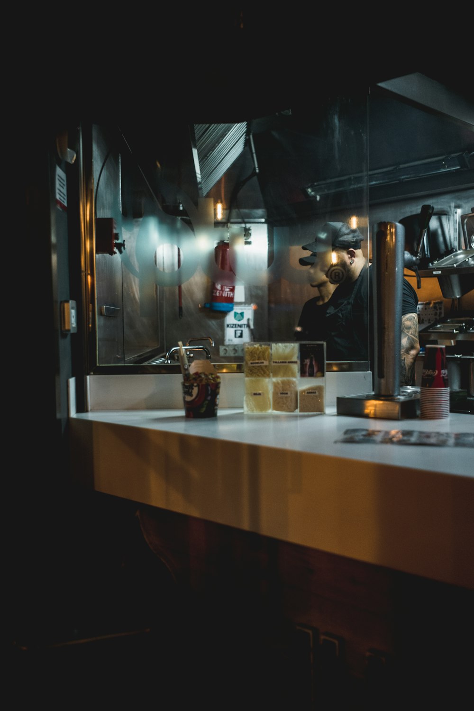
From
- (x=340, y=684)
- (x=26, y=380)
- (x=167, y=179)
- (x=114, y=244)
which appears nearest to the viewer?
(x=340, y=684)

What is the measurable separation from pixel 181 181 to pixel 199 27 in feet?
3.57

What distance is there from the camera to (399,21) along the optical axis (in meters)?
1.10

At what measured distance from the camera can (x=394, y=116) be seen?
3297 millimetres

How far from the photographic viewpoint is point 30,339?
4.50ft

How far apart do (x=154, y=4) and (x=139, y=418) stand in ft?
3.60

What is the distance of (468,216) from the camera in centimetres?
363

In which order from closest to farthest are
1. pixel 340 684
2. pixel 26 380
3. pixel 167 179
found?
1. pixel 340 684
2. pixel 26 380
3. pixel 167 179

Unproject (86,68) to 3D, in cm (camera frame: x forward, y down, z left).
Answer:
(128, -77, 40)

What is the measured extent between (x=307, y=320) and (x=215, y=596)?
1166 millimetres

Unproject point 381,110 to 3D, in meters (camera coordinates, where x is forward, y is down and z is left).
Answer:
(3.26, -1.68, -0.99)

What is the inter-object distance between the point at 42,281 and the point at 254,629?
3.62ft

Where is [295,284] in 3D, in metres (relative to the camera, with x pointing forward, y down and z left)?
(2.23, -0.33, -0.27)

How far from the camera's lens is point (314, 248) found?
6.83ft

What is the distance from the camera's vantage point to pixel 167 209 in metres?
2.51

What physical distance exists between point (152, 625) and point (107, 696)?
0.64 ft

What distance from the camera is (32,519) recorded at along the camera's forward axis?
138cm

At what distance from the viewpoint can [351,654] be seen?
106 cm

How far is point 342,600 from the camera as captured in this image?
42.2 inches

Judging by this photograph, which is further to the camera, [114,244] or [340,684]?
[114,244]

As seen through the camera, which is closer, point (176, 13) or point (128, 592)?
point (176, 13)

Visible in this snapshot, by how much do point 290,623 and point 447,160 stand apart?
3.52m
